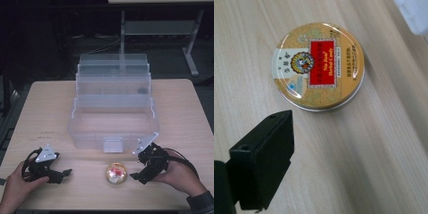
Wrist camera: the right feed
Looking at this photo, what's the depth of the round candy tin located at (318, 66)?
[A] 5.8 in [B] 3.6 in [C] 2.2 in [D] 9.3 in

A

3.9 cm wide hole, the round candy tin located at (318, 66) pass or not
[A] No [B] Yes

A

